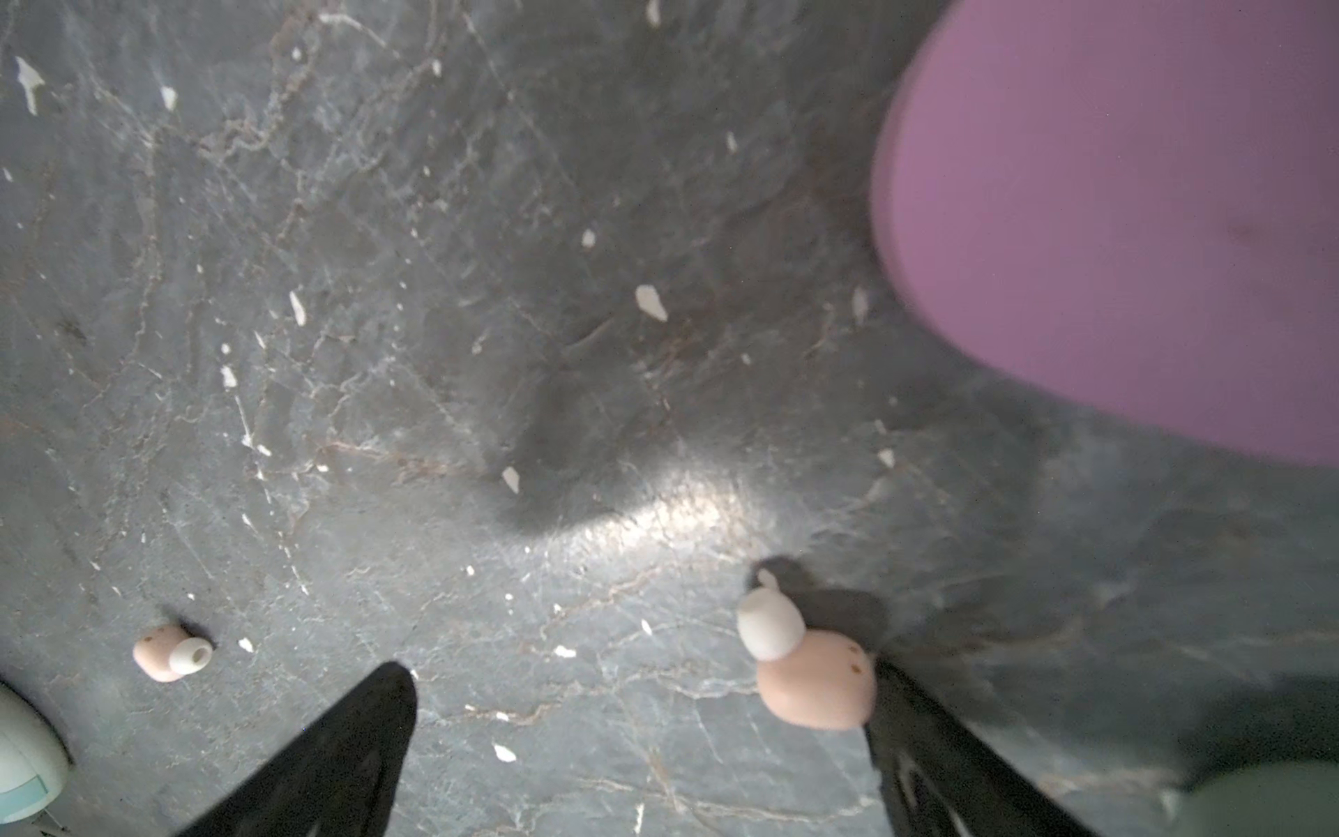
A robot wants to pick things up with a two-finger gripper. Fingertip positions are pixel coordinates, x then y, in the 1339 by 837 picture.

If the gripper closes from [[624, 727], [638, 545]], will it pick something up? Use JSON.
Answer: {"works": false, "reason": "misses"}

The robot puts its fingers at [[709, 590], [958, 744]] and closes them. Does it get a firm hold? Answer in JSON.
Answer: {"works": false, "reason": "slips"}

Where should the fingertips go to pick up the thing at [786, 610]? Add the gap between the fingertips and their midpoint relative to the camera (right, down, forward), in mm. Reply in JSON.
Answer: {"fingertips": [[790, 746], [873, 541]], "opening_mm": 55, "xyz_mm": [37, 44, 93]}

